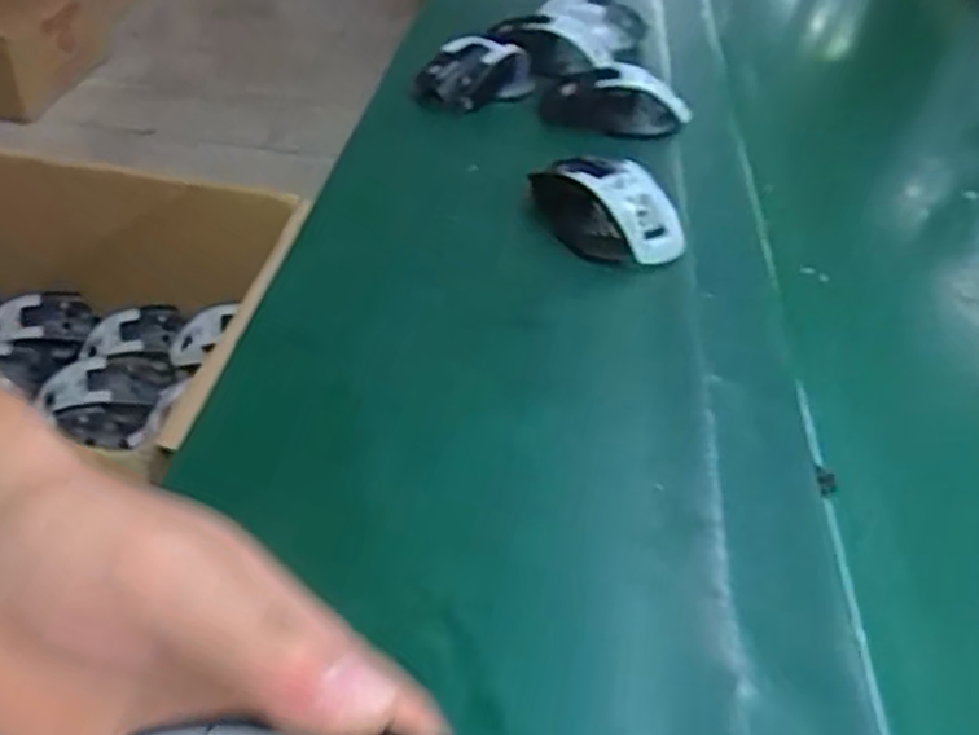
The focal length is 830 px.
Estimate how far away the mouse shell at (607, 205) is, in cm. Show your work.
Endpoints: (534, 206), (678, 215)
Actual span ≈ 9.3 cm
Span in the image = √((678 − 534)² + (215 − 206)²) = 144 px
Depth = focal length × actual span / span in the image = 830 × 9.3 / 144 = 53.6 cm
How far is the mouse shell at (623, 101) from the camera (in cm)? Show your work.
Endpoints: (544, 89), (691, 118)
Actual span ≈ 11.9 cm
Span in the image = √((691 − 544)² + (118 − 89)²) = 150 px
Depth = focal length × actual span / span in the image = 830 × 11.9 / 150 = 65.8 cm
